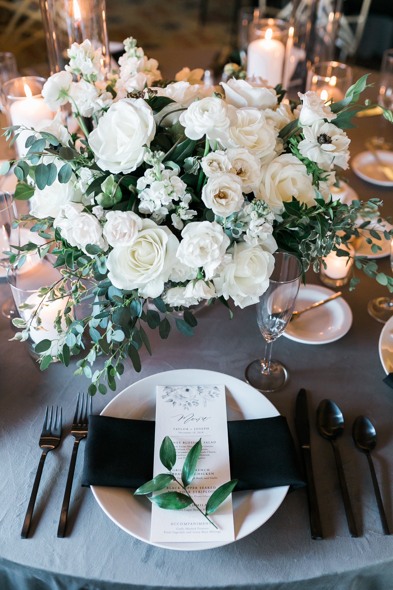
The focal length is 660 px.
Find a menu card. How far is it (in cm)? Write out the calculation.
Position in the image: (211, 464)
Edges: (192, 385), (195, 541)
Size in pixels = √((195 - 192)² + (541 - 385)²) = 156 px
True size ≈ 21.5 cm
Depth = focal length · true size / size in pixels = 660 · 21.5 / 156 = 91.0 cm
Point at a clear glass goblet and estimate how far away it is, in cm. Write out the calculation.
Position in the image: (275, 320)
Edges: (262, 390), (287, 253)
Size in pixels = √((287 - 262)² + (390 - 253)²) = 139 px
True size ≈ 20.3 cm
Depth = focal length · true size / size in pixels = 660 · 20.3 / 139 = 96.4 cm
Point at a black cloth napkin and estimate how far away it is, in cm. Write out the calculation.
Position in the image: (136, 451)
Edges: (85, 451), (296, 455)
Size in pixels = √((296 - 85)² + (455 - 451)²) = 211 px
True size ≈ 28.5 cm
Depth = focal length · true size / size in pixels = 660 · 28.5 / 211 = 89.1 cm
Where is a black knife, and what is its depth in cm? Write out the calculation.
Position in the image: (307, 462)
Edges: (300, 389), (317, 539)
Size in pixels = √((317 - 300)² + (539 - 389)²) = 151 px
True size ≈ 21.5 cm
Depth = focal length · true size / size in pixels = 660 · 21.5 / 151 = 94.0 cm
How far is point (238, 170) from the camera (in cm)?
80.8
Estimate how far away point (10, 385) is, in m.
1.03
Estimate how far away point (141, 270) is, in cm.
80.2
